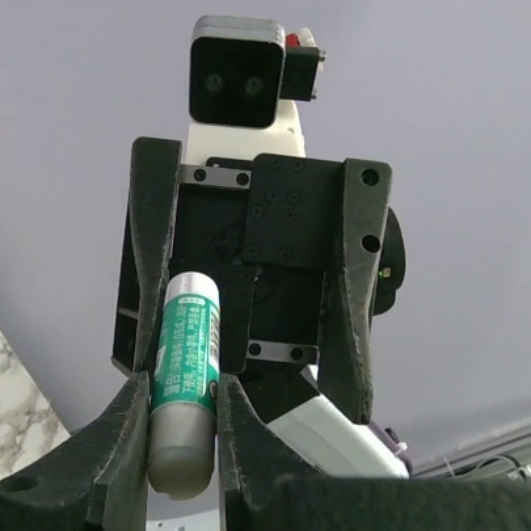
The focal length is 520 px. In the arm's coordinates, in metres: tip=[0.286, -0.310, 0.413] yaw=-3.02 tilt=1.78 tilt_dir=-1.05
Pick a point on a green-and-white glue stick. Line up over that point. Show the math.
Green-and-white glue stick: pixel (184, 374)
Spot straight below the gripper: left of the image
Error right in the image ≈ -0.007 m (measured in the arm's xy plane; from this camera angle, the point appears right of the landing spot)
Error up in the image ≈ -0.004 m
Image right, in the arm's axes = (cos(yaw), sin(yaw)) = (cos(-3.02), sin(-3.02)) = (-0.993, -0.121)
Image up, in the arm's axes = (-sin(yaw), cos(yaw)) = (0.121, -0.993)
Move = error right × image right + error up × image up = -0.007 × (-0.993, -0.121) + (-0.004) × (0.121, -0.993) = (0.006, 0.005) m
Target = tip + move = (0.286, -0.310) + (0.006, 0.005) = (0.292, -0.305) m
Length of the move = √(0.006² + 0.005²) = 0.008 m
Lined up before the move (within 0.02 m)? 0.008 < 0.02, so yes
